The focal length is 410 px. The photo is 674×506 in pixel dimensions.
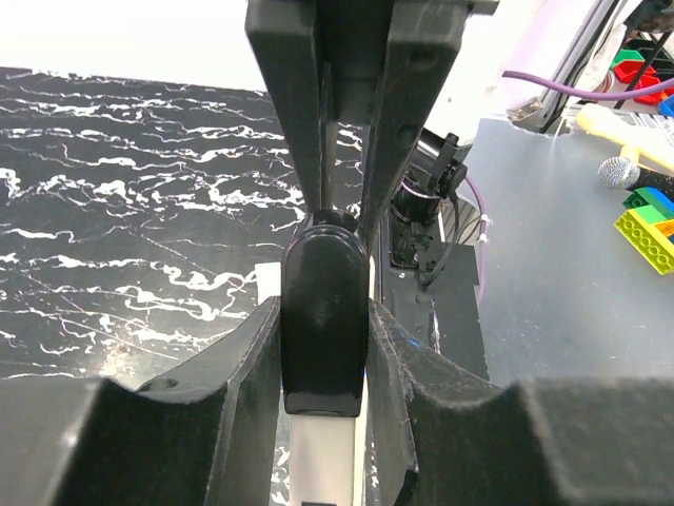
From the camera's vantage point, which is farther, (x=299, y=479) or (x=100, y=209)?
(x=100, y=209)

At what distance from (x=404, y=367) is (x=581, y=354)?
19.72 inches

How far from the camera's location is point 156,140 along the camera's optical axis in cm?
62.9

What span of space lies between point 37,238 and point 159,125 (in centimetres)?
25.1

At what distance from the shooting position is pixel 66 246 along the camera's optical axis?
1.655 ft

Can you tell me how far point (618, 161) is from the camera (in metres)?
0.632

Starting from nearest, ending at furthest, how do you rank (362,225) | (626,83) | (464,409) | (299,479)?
(464,409) < (299,479) < (362,225) < (626,83)

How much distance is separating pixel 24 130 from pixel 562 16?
2.748 feet

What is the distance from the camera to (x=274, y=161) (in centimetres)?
62.4

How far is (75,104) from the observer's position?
0.660 metres

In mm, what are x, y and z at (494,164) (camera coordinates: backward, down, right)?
(-670, -149, 269)

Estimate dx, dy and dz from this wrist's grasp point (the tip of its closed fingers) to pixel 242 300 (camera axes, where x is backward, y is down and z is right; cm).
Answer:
(-33.4, 3.4, -9.9)

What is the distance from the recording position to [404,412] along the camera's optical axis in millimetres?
76

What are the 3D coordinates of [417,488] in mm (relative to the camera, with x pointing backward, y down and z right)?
(-73, 42, 16)

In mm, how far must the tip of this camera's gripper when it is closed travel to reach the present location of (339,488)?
68

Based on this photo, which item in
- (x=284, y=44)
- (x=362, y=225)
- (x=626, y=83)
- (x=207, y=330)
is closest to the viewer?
(x=284, y=44)

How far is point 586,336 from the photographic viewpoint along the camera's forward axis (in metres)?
0.499

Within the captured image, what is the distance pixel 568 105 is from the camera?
2.321 ft

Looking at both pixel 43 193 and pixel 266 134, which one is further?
pixel 266 134

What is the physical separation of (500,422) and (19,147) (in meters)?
0.746

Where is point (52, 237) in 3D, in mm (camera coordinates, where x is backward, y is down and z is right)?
(-510, -23, -346)

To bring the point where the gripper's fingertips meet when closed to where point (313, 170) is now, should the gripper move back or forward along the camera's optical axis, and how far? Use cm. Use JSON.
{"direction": "forward", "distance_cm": 2.0}

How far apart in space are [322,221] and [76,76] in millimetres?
784

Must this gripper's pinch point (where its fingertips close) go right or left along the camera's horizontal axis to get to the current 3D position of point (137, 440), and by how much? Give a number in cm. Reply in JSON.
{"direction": "left", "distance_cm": 1.8}

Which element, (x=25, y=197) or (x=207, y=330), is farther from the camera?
(x=25, y=197)

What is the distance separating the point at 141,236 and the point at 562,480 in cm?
55.5

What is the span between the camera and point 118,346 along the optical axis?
1.436ft
